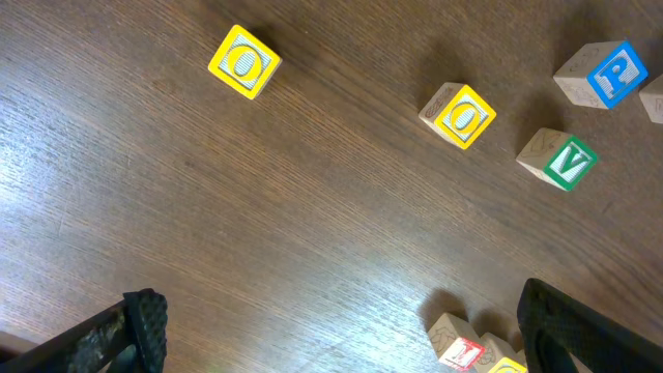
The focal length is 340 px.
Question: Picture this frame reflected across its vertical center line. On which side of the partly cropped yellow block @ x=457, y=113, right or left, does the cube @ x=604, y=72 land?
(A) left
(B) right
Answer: (A)

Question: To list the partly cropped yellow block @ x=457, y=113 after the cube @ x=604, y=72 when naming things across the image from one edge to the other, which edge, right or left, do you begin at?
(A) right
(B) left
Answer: (A)

